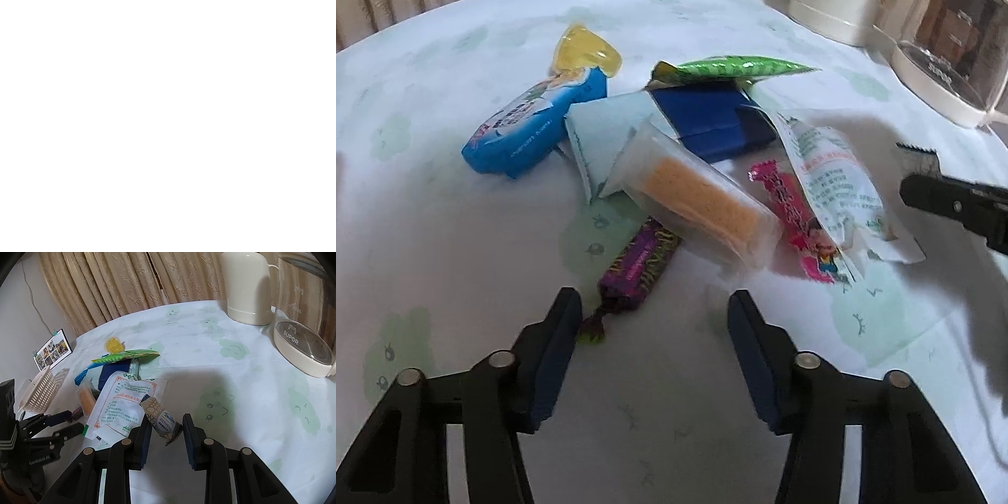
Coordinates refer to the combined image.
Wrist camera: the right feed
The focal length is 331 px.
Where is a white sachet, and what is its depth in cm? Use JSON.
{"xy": [835, 179], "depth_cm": 14.0}
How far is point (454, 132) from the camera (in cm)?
19.1
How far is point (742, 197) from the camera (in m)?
0.137
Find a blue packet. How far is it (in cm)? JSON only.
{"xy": [529, 126], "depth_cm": 15.2}
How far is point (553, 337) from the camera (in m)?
0.085
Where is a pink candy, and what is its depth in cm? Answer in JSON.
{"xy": [797, 222], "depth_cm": 13.7}
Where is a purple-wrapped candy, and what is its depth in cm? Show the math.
Pixel: (636, 262)
Opposite edges: (585, 340), (666, 230)
Apparent span = √((666 − 585)² + (340 − 230)²) = 137 px
Real span ≈ 5.5 cm
Distance from the camera = focal length × real span / apparent span = 331 × 5.5 / 137 = 13.3 cm
